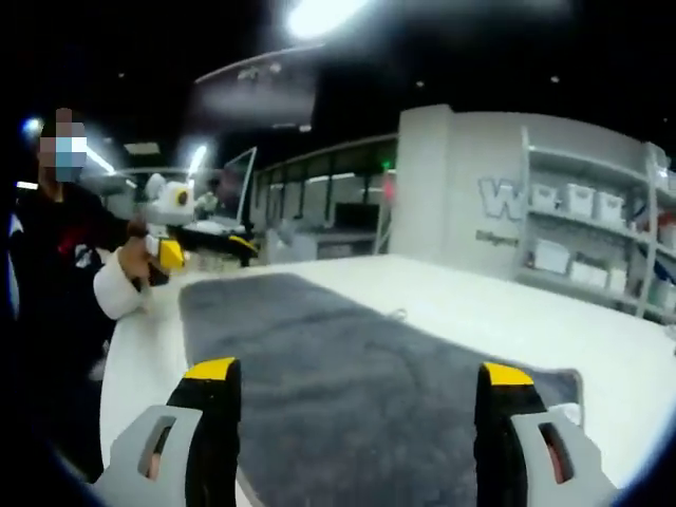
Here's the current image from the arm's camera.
How far apart are the point at [220, 390] and the point at [299, 372] in real space, point to point (inches)? A rough figure will do. Number only.

7

Estimate the distance between the camera and the point at [243, 360]. In inches, please. A rough figure will do. Number only.

8

Figure out whether the point at [299, 372] or the point at [321, 315] is nearer the camera.

point at [299, 372]

What's the z-distance of the point at [220, 390] from the camera (inches)? A rough figure will do. Number only.

3

